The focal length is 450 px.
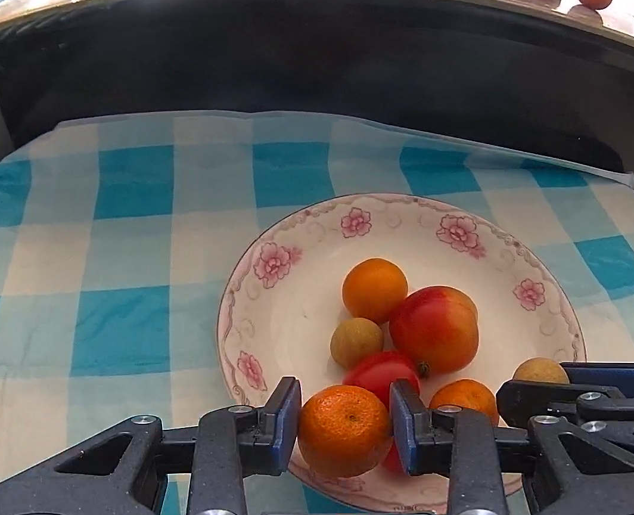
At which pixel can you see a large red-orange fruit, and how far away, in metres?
(435, 328), 0.194 metres

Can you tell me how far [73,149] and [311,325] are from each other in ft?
0.705

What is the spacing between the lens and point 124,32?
0.787 feet

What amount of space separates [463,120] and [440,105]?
0.024m

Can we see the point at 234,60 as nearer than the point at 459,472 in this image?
No

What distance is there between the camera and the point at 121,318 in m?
0.233

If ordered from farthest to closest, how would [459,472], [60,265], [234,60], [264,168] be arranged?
1. [264,168]
2. [234,60]
3. [60,265]
4. [459,472]

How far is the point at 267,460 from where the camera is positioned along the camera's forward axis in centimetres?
10.1

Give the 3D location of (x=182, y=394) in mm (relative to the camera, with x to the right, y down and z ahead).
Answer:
(-68, 67, 208)

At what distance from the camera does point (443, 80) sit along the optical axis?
29.3cm

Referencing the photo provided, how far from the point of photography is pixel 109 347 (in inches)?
8.64

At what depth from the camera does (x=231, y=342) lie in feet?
0.642

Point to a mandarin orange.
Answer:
(346, 429)

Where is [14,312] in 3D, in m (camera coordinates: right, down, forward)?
(-0.182, 0.029, 0.221)

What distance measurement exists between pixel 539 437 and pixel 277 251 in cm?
17.8

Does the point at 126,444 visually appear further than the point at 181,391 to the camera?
No

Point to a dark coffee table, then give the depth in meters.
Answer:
(328, 39), 0.264 meters

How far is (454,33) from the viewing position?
264 mm

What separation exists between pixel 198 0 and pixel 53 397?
0.757 feet

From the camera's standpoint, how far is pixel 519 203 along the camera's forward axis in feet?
1.048
